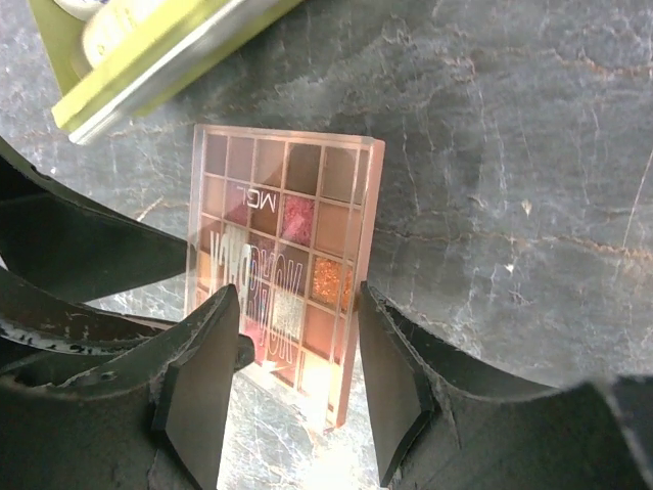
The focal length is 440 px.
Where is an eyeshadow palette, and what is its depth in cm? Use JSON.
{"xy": [283, 183], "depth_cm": 17.1}
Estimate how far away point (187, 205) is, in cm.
26.8
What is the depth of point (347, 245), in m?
0.151
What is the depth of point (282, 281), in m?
0.171
